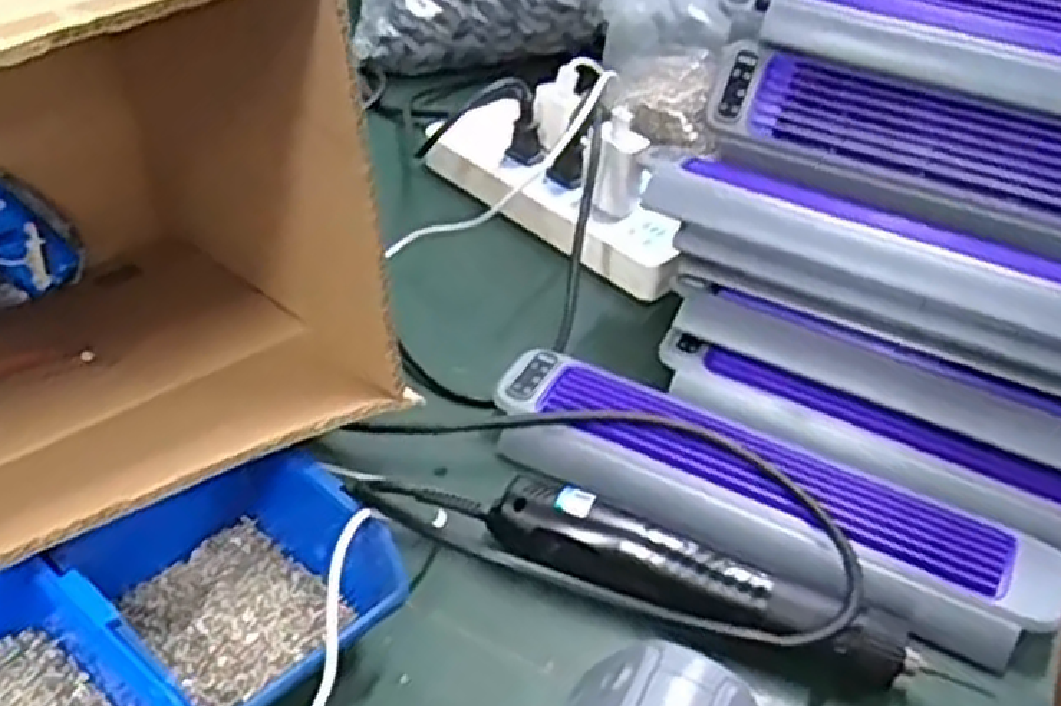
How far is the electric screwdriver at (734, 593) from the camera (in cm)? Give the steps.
Edges: (492, 504), (912, 676)
Real size across the line of sight ~ 21.4 cm
Size in pixels = sqrt((912 - 492)**2 + (676 - 504)**2) = 454 px
Focal length ~ 1080 px
Depth = focal length * real size / size in pixels = 1080 * 21.4 / 454 = 50.9 cm
